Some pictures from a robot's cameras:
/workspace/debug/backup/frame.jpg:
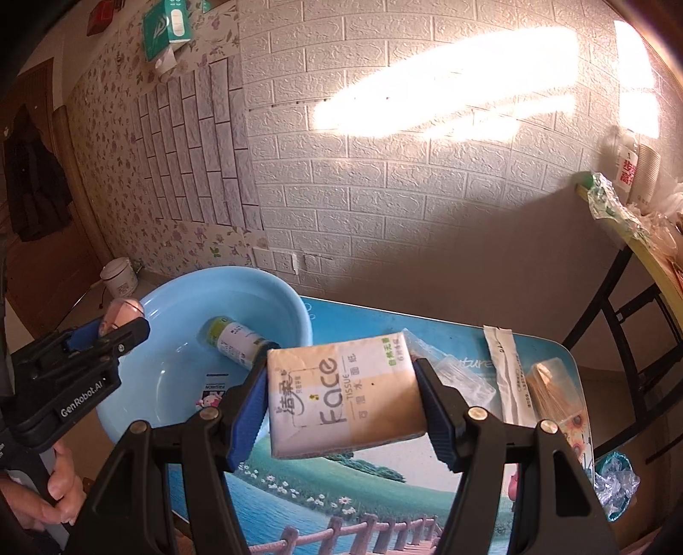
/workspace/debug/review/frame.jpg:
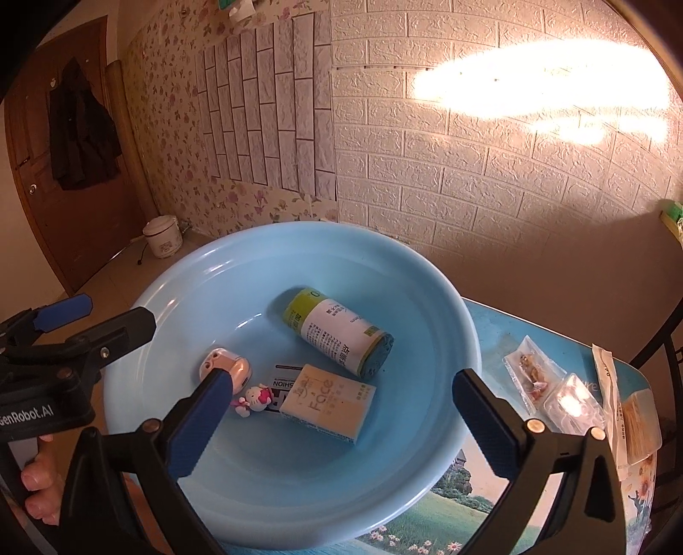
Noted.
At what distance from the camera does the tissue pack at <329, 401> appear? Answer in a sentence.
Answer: The camera sees the tissue pack at <329, 401> at a depth of 7.4 inches.
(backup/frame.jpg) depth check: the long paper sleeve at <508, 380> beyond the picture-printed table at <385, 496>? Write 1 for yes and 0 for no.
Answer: 1
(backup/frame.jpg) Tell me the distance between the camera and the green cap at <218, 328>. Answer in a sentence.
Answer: The green cap at <218, 328> appears at a camera distance of 11.9 inches.
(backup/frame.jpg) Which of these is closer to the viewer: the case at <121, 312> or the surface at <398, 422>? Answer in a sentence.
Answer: When the case at <121, 312> and the surface at <398, 422> are compared by distance to the camera, the closer is the surface at <398, 422>.
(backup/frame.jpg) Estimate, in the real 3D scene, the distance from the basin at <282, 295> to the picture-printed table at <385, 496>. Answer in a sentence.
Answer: The distance separating the basin at <282, 295> and the picture-printed table at <385, 496> is roughly 9.3 inches.
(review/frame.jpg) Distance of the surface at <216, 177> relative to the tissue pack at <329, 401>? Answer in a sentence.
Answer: As the crow flies, the tissue pack at <329, 401> to the surface at <216, 177> is 45.0 inches.
